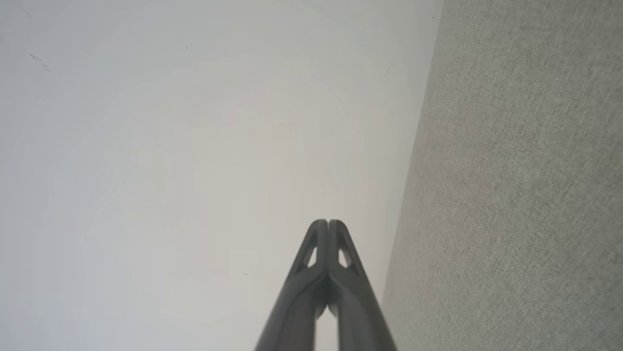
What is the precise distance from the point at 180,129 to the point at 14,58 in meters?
0.273

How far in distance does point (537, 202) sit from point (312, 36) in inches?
18.50

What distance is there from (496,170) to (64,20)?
0.652 meters

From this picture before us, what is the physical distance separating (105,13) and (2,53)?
0.182m

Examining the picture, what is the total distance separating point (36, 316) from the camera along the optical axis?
711 mm

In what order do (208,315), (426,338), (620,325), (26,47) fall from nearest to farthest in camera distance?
(620,325)
(426,338)
(26,47)
(208,315)

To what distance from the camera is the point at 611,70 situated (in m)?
0.118

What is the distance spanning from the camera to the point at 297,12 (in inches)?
20.38

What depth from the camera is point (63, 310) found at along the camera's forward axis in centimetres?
71.4

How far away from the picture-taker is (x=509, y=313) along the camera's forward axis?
6.60 inches

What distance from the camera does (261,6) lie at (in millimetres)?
515

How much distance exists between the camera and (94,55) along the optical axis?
0.523m

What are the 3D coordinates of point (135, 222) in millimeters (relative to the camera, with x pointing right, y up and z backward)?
(-376, -101, -645)

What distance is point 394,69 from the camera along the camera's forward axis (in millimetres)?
547

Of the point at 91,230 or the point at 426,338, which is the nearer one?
the point at 426,338

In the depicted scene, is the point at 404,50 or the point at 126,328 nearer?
the point at 404,50

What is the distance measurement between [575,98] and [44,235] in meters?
0.870

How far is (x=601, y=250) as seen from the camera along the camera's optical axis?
0.117 m

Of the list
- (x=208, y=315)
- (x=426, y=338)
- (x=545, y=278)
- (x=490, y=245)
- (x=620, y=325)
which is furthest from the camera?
(x=208, y=315)

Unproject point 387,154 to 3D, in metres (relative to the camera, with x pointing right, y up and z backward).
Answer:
(0.154, 0.044, -0.608)

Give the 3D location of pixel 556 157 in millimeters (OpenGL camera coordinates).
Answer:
(122, 9, -142)

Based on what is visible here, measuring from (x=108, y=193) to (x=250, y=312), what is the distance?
1.382ft

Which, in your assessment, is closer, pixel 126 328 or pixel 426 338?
pixel 426 338
